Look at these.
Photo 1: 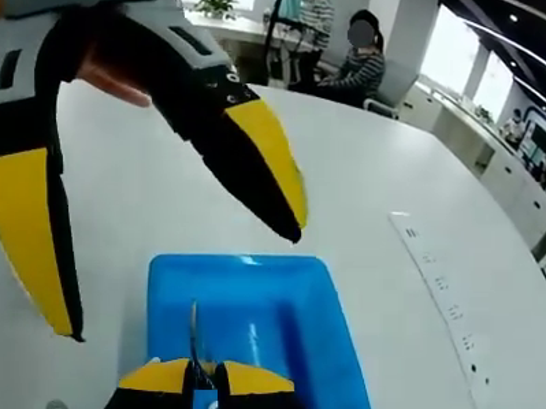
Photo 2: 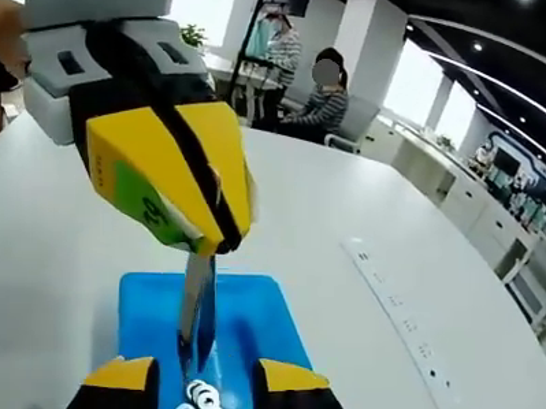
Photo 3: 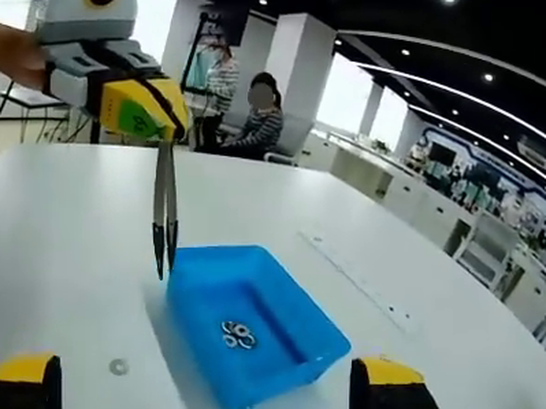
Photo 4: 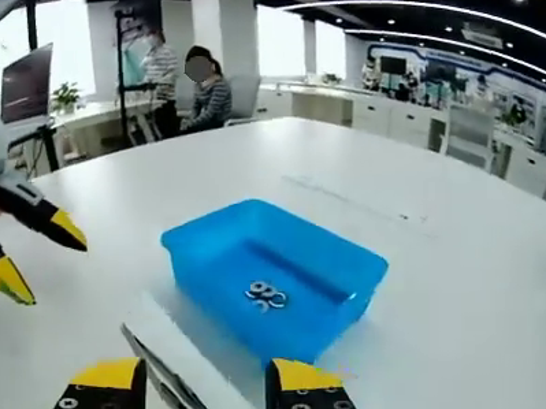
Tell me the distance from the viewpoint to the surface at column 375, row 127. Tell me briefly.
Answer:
97in from the camera.
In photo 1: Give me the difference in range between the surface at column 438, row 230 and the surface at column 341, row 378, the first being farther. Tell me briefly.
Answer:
The surface at column 438, row 230 sits 10in further back.
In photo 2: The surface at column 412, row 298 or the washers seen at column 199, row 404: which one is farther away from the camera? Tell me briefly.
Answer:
It would be the surface at column 412, row 298.
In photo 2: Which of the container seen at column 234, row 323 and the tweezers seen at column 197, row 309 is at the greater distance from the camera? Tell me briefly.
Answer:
The container is deeper.
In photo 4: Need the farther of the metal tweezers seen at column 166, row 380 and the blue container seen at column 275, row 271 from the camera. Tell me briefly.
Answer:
The blue container is the more distant one.
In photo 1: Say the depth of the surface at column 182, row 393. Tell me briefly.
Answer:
3in, roughly.
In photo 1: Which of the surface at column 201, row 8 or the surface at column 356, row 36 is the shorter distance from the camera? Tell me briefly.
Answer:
The surface at column 356, row 36, by the look of it.
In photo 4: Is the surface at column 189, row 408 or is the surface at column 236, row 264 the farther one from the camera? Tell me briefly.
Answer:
The surface at column 236, row 264 is the more distant one.
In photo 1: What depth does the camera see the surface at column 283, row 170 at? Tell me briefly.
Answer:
4in, roughly.
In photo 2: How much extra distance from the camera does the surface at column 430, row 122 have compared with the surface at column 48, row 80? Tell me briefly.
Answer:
Close to 200in.
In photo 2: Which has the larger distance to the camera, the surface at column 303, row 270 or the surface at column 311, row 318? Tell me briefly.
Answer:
I think the surface at column 303, row 270.
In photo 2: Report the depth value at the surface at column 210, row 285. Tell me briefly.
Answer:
Somewhere near 4in.
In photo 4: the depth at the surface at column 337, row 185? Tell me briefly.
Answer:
I'd estimate 20in.
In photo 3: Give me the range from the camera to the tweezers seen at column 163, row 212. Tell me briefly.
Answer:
6in, roughly.
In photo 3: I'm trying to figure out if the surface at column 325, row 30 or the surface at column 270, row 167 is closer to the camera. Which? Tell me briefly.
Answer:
Should be the surface at column 270, row 167.
